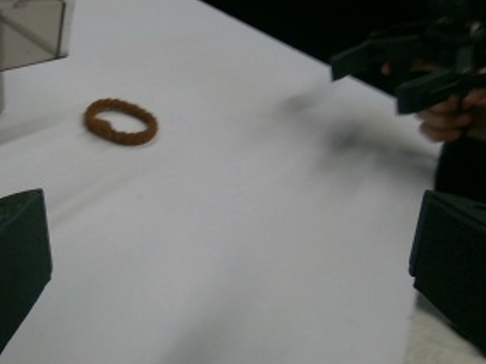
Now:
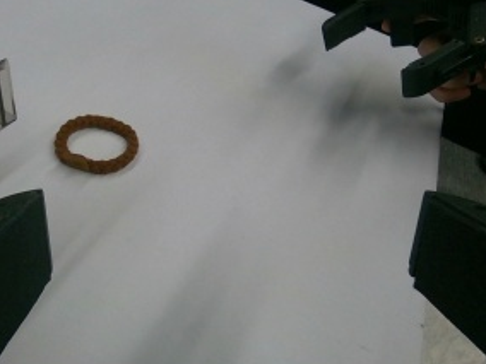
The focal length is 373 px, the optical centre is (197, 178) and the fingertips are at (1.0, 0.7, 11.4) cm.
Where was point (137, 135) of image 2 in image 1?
[157, 121]
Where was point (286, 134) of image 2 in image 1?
[289, 148]
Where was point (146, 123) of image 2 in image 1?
[166, 117]
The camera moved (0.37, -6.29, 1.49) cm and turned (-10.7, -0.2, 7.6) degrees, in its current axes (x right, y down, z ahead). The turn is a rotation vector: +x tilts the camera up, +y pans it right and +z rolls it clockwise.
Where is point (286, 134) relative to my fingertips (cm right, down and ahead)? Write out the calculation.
Match in image 1: (289, 148)
Lens distortion: small
Corrected for the turn = (289, 148) rotated by (10.7, 0.2, -7.6) degrees = (284, 63)
Shift in y = 63 - 134 = -71 px
Pixels from centre = 63 - 178 = -115 px
Depth = (focal length * move down - pixels from centre * move ahead) / shift = (373 * (-6.29) - (-115) * 1.49) / (-71) = (-2346.17 - (-171.35)) / (-71) = -2174.82 / (-71) = 30.6 cm
Right of the camera = (x - centre x) * depth / focal length = (286 - 197) * 30.6 / 373 = 7.3 cm
Down from the camera = (y - centre y) * depth / focal length = (134 - 178) * 30.6 / 373 = -3.6 cm
Offset = (right, down, depth) - fingertips = (7.3, -3.6, 30.6) - (1.0, 0.7, 11.4) = (6.3, -4.3, 19.2) cm
Between the fingers? no
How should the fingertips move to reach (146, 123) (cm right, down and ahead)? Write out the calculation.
Match in image 1: (166, 117)
Lens distortion: small
Corrected for the turn = (166, 117) rotated by (10.7, 0.2, -7.6) degrees = (153, 47)
Shift in y = 47 - 123 = -76 px
Pixels from centre = 47 - 178 = -131 px
Depth = (focal length * move down - pixels from centre * move ahead) / shift = (373 * (-6.29) - (-131) * 1.49) / (-76) = (-2346.17 - (-195.19)) / (-76) = -2150.98 / (-76) = 28.3 cm
Right of the camera = (x - centre x) * depth / focal length = (146 - 197) * 28.3 / 373 = -3.9 cm
Down from the camera = (y - centre y) * depth / focal length = (123 - 178) * 28.3 / 373 = -4.2 cm
Offset = (right, down, depth) - fingertips = (-3.9, -4.2, 28.3) - (1.0, 0.7, 11.4) = (-4.9, -4.9, 16.9) cm
Between the fingers? no
